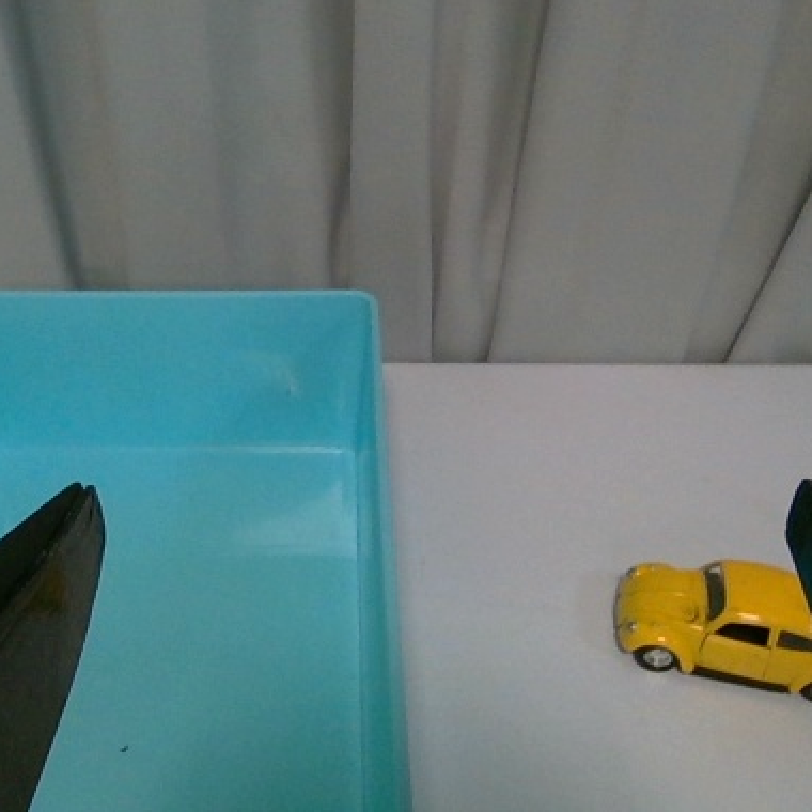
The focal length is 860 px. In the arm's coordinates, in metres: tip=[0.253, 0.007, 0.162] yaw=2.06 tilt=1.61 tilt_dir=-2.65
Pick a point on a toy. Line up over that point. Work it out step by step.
Toy: pixel (706, 635)
Where the gripper would land: below the image
Gap right in the image ≈ 0.144 m
Gap up in the image ≈ 0.174 m
Image right, in the arm's axes = (cos(yaw), sin(yaw)) = (cos(2.06), sin(2.06)) = (-0.470, 0.883)
Image up, in the arm's axes = (-sin(yaw), cos(yaw)) = (-0.883, -0.470)
Move = gap right × image right + gap up × image up = 0.144 × (-0.470, 0.883) + 0.174 × (-0.883, -0.470) = (-0.221, 0.045) m
New position = tip + move = (0.253, 0.007) + (-0.221, 0.045) = (0.032, 0.052) m
Length of the move = √((-0.221)² + 0.045²) = 0.226 m
Lined up to begin with (within 0.02 m)? 0.226 ≥ 0.02, so no
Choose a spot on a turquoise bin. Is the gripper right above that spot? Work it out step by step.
Turquoise bin: pixel (221, 417)
Where the gripper would land: below the image
Gap right in the image ≈ -0.080 m
Gap up in the image ≈ 0.314 m
Image right, in the arm's axes = (cos(yaw), sin(yaw)) = (cos(2.06), sin(2.06)) = (-0.470, 0.883)
Image up, in the arm's axes = (-sin(yaw), cos(yaw)) = (-0.883, -0.470)
Move = gap right × image right + gap up × image up = -0.080 × (-0.470, 0.883) + 0.314 × (-0.883, -0.470) = (-0.240, -0.218) m
New position = tip + move = (0.253, 0.007) + (-0.240, -0.218) = (0.013, -0.211) m
Length of the move = √((-0.240)² + (-0.218)²) = 0.324 m
Lined up (within 0.02 m)? 0.324 ≥ 0.02, so no
